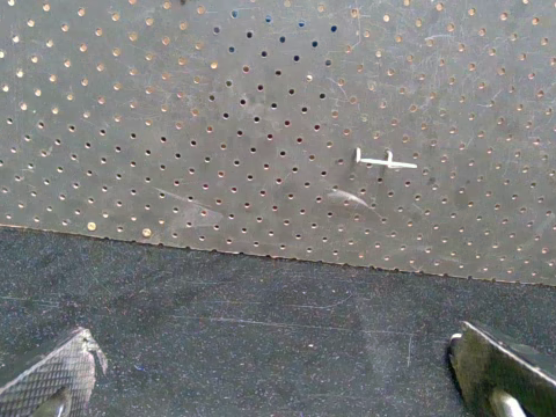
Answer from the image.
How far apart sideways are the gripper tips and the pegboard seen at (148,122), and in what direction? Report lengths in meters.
0.118 m left
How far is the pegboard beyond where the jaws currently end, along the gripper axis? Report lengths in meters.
about 0.250 m
